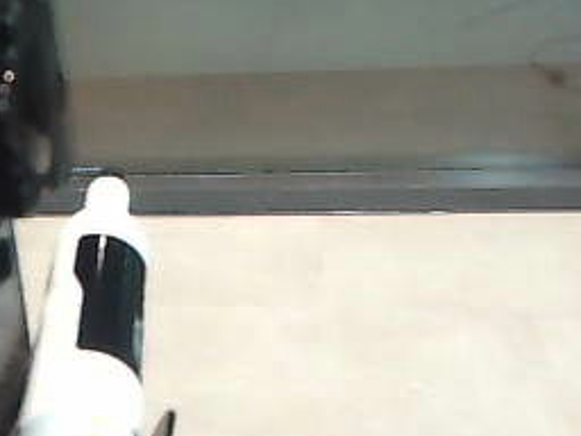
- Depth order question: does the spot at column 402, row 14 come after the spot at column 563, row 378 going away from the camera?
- Yes.
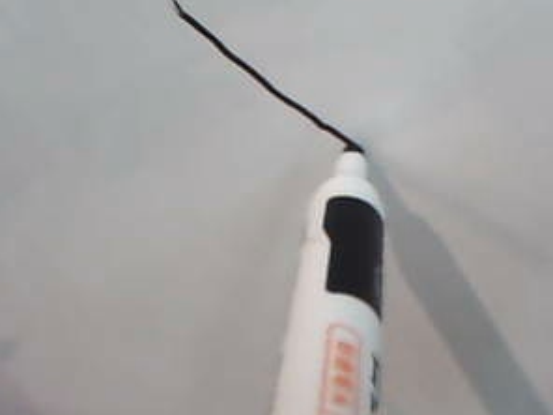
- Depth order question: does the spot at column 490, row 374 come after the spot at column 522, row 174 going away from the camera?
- Yes.
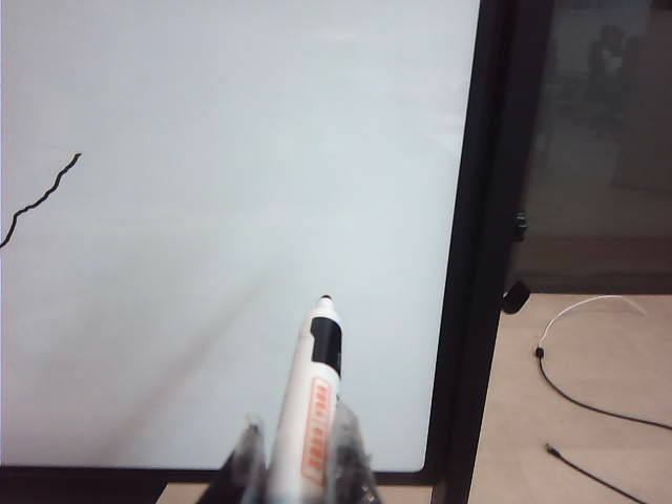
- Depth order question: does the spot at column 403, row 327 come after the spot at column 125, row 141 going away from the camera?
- Yes.
